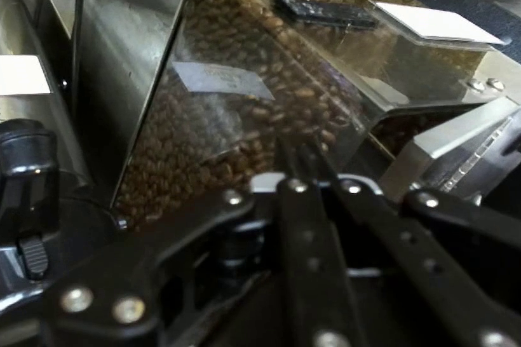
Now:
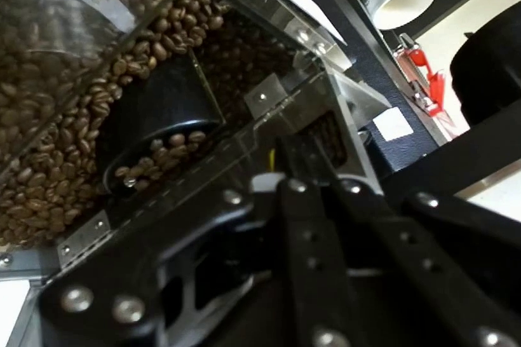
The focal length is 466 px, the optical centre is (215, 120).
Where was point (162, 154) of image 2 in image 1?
hidden
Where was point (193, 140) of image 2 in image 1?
hidden
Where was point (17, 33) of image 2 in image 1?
[210, 171]
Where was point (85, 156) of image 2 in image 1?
hidden
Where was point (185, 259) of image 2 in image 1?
on the gripper
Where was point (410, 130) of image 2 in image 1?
out of view
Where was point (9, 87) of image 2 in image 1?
hidden
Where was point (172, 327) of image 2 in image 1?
on the gripper
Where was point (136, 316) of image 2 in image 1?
on the gripper
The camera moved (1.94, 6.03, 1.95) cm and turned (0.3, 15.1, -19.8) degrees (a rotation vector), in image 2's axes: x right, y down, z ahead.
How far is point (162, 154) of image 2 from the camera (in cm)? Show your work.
Match in image 1: hidden, so can't triangulate
Depth by eye ≈ 27.0 cm
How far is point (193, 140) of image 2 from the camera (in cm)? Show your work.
Match in image 1: hidden, so can't triangulate
Depth by eye ≈ 27.0 cm
